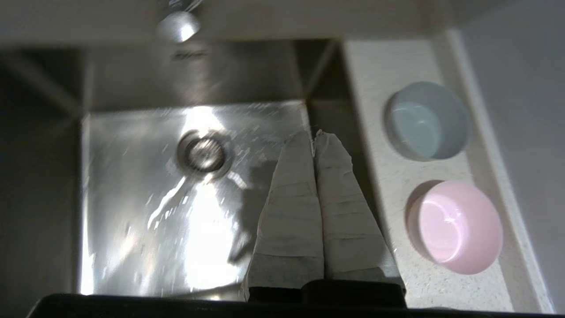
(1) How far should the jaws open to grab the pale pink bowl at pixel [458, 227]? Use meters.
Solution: 0.116
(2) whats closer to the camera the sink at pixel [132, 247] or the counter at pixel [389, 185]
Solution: counter
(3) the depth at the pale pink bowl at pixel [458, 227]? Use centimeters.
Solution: 41.9
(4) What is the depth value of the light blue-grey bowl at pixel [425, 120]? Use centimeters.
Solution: 46.2
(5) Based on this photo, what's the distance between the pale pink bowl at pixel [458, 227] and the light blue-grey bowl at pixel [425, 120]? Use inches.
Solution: 6.8
